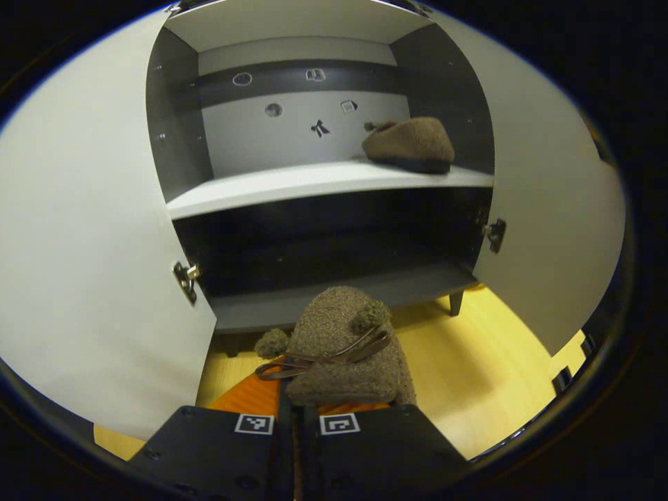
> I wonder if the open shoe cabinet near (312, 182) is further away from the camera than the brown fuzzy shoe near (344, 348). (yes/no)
Yes
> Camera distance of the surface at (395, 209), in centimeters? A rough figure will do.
53 centimeters.
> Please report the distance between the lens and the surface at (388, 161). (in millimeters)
312 millimeters or so.
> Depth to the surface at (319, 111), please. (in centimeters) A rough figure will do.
Around 40 centimeters.
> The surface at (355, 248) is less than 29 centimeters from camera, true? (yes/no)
No
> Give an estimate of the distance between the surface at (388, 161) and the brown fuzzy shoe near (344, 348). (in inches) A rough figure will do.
That's roughly 12 inches.
